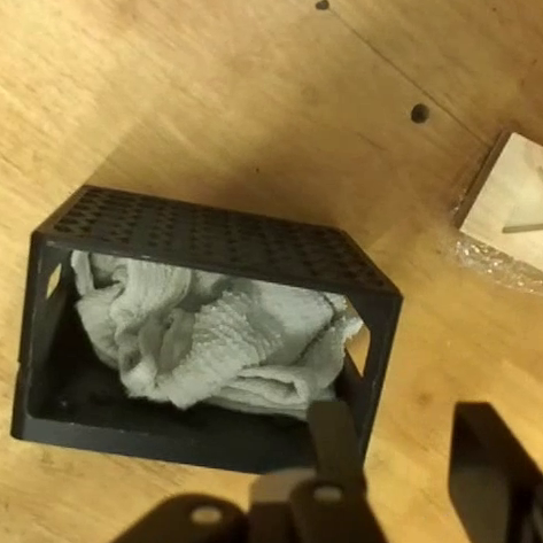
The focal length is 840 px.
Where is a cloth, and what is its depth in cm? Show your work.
Pixel: (215, 339)
Edge pixels: (80, 320), (341, 365)
Size in the image = √((341 - 80)² + (365 - 320)²) = 265 px
True size ≈ 11.0 cm
Distance = focal length × true size / size in the image = 840 × 11.0 / 265 = 34.9 cm
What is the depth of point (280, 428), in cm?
35.6
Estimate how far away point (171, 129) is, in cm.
40.8
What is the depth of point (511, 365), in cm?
45.6
